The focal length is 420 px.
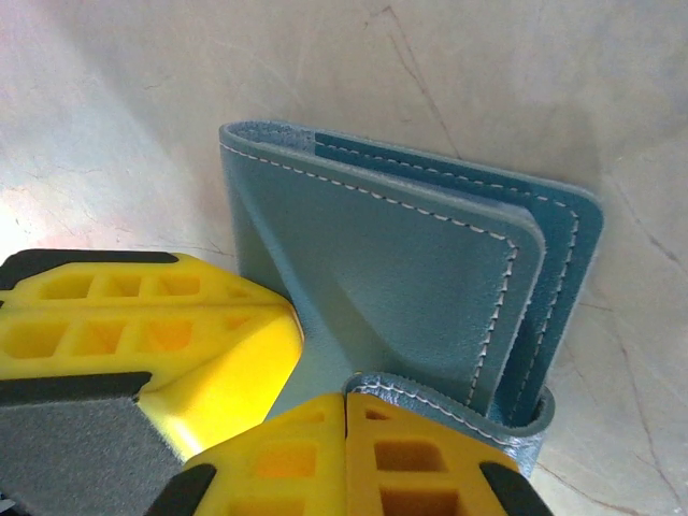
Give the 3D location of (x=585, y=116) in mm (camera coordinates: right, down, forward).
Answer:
(37, -22, 63)

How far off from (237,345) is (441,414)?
43mm

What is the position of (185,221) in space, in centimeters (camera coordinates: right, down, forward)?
(-5.3, -1.3, 14.6)

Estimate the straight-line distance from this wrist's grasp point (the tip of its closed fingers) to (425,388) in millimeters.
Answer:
20

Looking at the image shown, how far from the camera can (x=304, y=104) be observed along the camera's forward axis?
0.094 m

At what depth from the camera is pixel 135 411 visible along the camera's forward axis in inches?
2.94

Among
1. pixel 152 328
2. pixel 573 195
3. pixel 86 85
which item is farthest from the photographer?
pixel 86 85

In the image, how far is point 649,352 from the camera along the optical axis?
0.238 feet

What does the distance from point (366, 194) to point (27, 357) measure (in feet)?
0.238

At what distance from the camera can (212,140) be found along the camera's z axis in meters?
0.118

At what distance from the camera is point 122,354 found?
0.081 meters

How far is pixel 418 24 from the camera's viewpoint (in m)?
0.072

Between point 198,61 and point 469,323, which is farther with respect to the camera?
point 198,61

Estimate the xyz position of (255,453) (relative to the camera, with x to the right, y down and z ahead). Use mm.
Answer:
(-14, 31, 68)

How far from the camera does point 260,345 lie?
93 millimetres

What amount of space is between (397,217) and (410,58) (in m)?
0.029

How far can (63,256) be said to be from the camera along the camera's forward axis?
0.106 m

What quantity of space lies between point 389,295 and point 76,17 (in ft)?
0.439

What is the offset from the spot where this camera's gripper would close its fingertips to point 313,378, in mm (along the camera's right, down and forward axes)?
(-8, -4, 18)

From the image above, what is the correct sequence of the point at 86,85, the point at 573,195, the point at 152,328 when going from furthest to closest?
the point at 86,85
the point at 152,328
the point at 573,195

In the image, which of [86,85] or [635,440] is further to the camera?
[86,85]

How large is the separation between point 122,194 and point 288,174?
11.1 cm

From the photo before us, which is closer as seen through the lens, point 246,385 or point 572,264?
point 572,264

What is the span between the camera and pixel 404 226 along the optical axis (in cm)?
7.3

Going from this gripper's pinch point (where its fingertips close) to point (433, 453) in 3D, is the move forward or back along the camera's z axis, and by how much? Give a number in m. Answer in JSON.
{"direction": "back", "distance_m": 0.023}

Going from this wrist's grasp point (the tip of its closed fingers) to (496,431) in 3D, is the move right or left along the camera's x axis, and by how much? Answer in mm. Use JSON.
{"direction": "right", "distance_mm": 28}

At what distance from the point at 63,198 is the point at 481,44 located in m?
0.208
